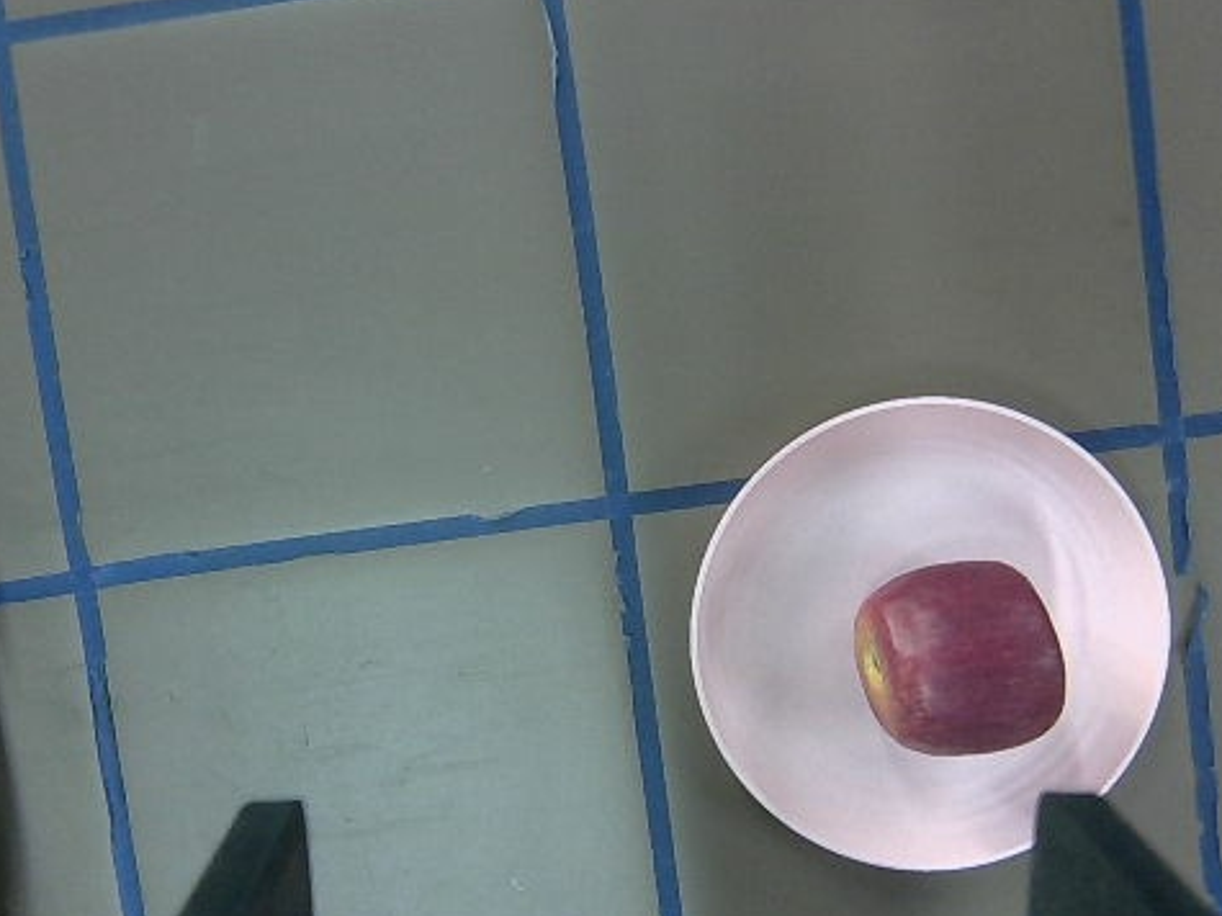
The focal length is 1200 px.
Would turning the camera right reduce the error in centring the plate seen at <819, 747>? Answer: Yes
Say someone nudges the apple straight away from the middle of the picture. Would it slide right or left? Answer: Right
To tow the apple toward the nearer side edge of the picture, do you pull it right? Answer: Yes
